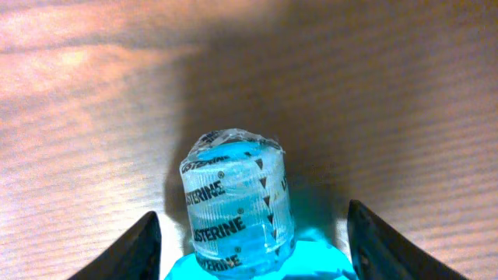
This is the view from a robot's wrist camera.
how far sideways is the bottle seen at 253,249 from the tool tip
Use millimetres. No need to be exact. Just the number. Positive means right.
2

